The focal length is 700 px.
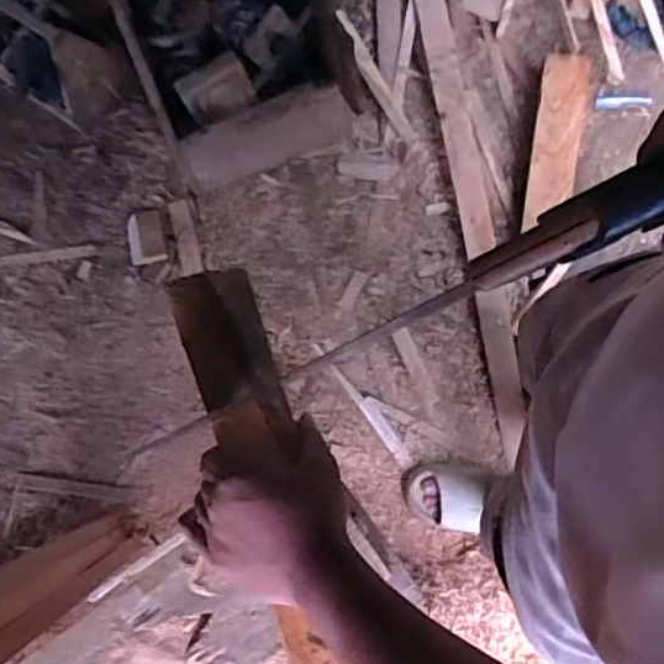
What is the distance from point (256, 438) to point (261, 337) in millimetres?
86

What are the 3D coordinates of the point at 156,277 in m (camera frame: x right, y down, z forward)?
(-0.336, -0.101, 1.362)

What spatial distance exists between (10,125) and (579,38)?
1120 mm

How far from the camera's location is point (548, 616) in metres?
0.526

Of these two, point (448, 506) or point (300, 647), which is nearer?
point (300, 647)

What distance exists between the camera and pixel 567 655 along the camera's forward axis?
512mm

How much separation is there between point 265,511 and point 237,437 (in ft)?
0.248

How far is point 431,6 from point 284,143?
1.448 feet

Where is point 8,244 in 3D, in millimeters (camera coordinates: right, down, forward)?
(-625, -163, 1388)

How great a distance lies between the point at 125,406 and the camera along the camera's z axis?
4.296 feet

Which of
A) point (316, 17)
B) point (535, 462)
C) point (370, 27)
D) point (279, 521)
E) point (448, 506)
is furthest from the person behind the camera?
point (370, 27)

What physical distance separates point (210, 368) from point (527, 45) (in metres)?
1.131

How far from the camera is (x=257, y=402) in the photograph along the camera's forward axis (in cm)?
55.8

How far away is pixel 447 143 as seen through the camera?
4.555 ft

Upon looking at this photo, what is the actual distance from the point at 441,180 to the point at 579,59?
0.334 m

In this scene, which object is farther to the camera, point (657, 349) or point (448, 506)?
point (448, 506)

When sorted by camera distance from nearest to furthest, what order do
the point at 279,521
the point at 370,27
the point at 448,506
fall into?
1. the point at 279,521
2. the point at 448,506
3. the point at 370,27

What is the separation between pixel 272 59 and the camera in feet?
3.894

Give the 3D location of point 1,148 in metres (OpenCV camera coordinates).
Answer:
(-0.654, -0.358, 1.438)

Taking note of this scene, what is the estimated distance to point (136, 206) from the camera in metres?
1.395

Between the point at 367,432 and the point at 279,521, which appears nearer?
the point at 279,521

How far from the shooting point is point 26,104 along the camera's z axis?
1438 millimetres

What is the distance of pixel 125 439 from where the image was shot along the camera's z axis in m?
1.292
